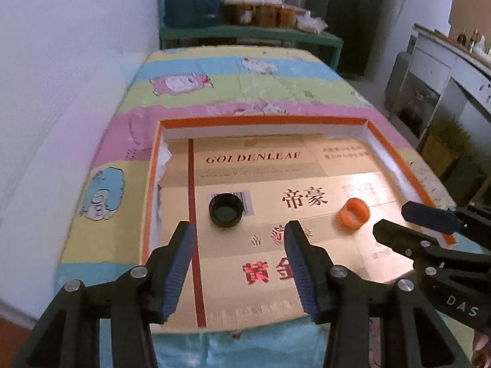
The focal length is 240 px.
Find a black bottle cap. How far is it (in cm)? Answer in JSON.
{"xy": [226, 210], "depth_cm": 20.6}
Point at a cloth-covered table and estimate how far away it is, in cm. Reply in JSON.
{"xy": [243, 83], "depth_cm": 43.4}
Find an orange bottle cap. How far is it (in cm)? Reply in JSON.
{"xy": [354, 212], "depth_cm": 21.2}
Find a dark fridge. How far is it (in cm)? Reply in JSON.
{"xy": [350, 2], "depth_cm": 147.9}
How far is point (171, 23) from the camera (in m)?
0.803
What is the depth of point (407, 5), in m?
1.305
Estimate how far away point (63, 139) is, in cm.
19.7
